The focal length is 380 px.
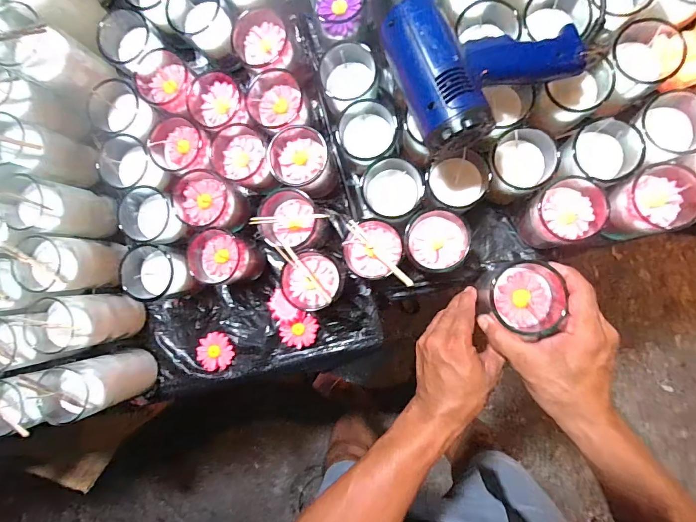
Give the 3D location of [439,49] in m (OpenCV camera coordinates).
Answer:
(0.087, -0.202, 0.359)

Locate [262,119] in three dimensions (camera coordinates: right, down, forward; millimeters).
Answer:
(-108, -179, 477)

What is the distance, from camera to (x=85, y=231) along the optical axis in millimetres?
524

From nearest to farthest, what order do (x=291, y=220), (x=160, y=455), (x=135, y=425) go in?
1. (x=291, y=220)
2. (x=135, y=425)
3. (x=160, y=455)

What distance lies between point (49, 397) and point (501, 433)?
3.771ft

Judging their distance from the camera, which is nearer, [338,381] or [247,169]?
[247,169]

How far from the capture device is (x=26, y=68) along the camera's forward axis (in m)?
0.454

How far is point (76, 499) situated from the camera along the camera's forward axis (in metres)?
1.235

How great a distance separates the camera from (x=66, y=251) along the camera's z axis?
45.5cm

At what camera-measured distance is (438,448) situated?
366mm

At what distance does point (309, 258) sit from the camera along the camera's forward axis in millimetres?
457

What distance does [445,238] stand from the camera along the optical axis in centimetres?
44.3

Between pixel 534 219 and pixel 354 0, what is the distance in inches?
13.55

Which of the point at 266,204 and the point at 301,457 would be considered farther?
the point at 301,457

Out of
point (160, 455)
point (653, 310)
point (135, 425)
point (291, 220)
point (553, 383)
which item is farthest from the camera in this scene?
point (160, 455)

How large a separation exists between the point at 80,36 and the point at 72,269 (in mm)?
304

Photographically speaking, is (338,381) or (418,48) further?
(338,381)

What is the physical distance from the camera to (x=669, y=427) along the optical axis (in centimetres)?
108.3

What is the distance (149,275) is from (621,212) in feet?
1.896

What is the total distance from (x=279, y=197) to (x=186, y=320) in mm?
233

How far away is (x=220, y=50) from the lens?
1.745ft

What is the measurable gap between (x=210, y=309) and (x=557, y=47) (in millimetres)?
528

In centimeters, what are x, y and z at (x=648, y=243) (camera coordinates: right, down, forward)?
(88.4, -5.2, 110.4)
